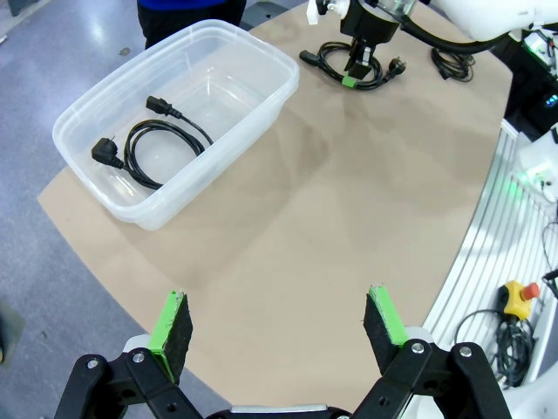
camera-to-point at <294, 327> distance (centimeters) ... 40.8
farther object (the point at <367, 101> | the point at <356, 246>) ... point at <367, 101>
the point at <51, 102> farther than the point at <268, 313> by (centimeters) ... 108.4
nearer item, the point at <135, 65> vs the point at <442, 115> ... point at <135, 65>
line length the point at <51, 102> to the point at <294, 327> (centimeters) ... 196.9
